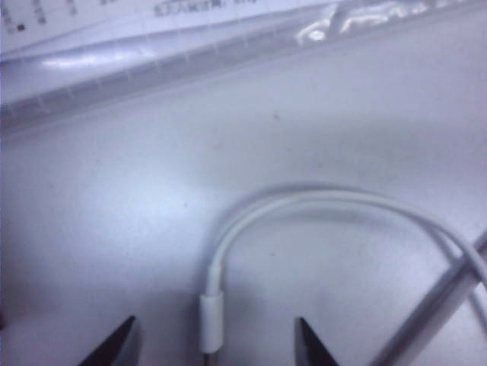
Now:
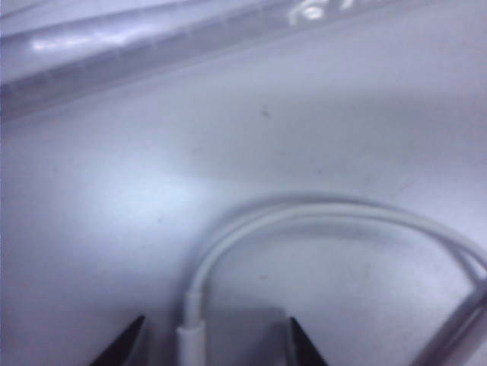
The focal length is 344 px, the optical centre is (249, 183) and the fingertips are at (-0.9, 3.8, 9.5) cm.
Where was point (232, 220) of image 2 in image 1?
[245, 206]
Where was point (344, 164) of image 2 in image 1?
[342, 159]
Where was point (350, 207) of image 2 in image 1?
[347, 194]
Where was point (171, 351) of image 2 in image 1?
[194, 317]
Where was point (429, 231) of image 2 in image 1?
[413, 215]
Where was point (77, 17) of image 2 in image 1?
[95, 41]
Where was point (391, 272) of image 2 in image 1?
[380, 250]
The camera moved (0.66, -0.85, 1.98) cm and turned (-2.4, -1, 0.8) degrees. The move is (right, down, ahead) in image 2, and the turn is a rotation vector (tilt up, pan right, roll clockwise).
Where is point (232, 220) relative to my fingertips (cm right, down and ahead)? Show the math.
Same point in image 1: (245, 206)
Lens distortion: small
Corrected for the turn = (245, 206) rotated by (2.4, 1, -0.8) degrees = (251, 192)
Disparity in y = 192 − 220 = -28 px
Pixels from centre = 192 − 183 = 9 px
Depth = (focal length × move down − pixels from centre × move ahead) / disparity = (344 × (-0.85) − 9 × 1.98) / (-28) = (-292.4 − 17.82) / (-28) = -310.22 / (-28) = 11.1 cm
Right of the camera = (x − centre x) × depth / focal length = (232 − 249) × 11.1 / 344 = -0.5 cm
Down from the camera = (y − centre y) × depth / focal length = (220 − 183) × 11.1 / 344 = 1.2 cm
From the fingertips = (right, down, depth) − fingertips = (-0.5, 1.2, 11.1) − (-0.9, 3.8, 9.5) = (0.4, -2.6, 1.6) cm
Between the fingers? no
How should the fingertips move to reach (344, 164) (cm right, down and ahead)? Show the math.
Same point in image 1: (342, 159)
Lens distortion: small
Corrected for the turn = (342, 159) rotated by (2.4, 1, -0.8) degrees = (348, 143)
Disparity in y = 143 − 164 = -21 px
Pixels from centre = 143 − 183 = -40 px
Depth = (focal length × move down − pixels from centre × move ahead) / disparity = (344 × (-0.85) − (-40) × 1.98) / (-21) = (-292.4 − (-79.2)) / (-21) = -213.2 / (-21) = 10.2 cm
Right of the camera = (x − centre x) × depth / focal length = (344 − 249) × 10.2 / 344 = 2.8 cm
Down from the camera = (y − centre y) × depth / focal length = (164 − 183) × 10.2 / 344 = -0.6 cm
From the fingertips = (right, down, depth) − fingertips = (2.8, -0.6, 10.2) − (-0.9, 3.8, 9.5) = (3.7, -4.4, 0.7) cm
Between the fingers? no
